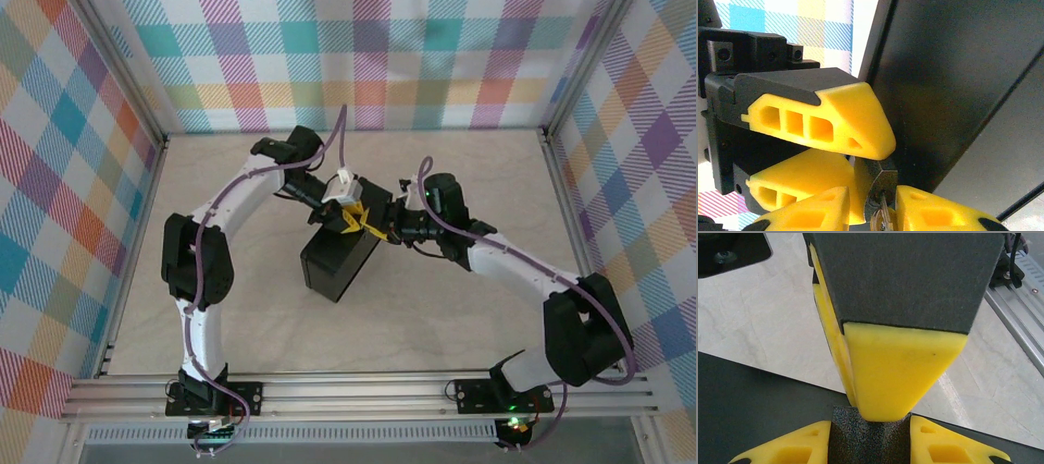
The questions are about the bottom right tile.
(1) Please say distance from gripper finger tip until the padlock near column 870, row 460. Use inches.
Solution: 0.5 inches
